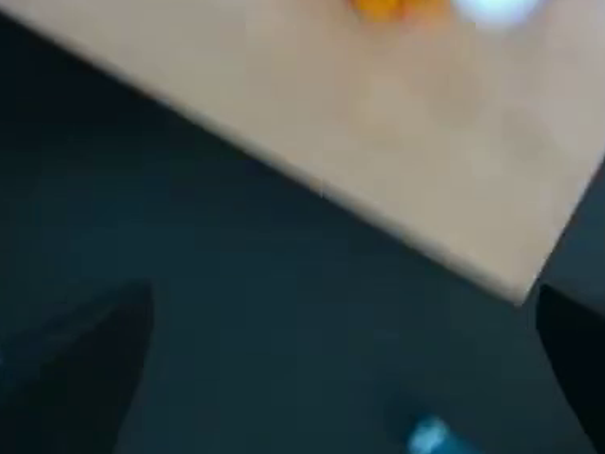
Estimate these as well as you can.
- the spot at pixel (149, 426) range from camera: 29.8 cm
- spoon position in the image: can't see any spoon
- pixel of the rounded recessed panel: rounded recessed panel not found
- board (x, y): (265, 98)
